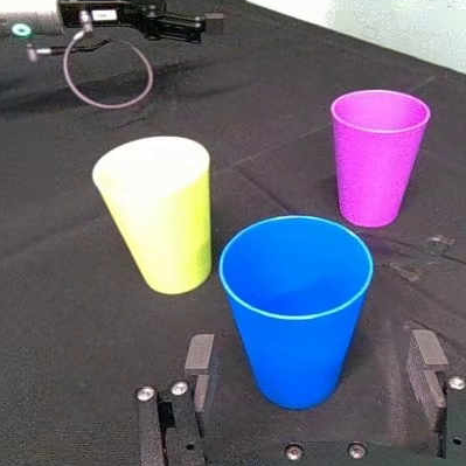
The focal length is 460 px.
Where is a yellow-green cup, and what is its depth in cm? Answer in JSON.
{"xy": [151, 180], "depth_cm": 28.1}
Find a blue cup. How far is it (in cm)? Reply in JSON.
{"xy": [296, 273], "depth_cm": 23.6}
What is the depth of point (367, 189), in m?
0.313
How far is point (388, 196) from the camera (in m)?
0.317
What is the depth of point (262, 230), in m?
0.215
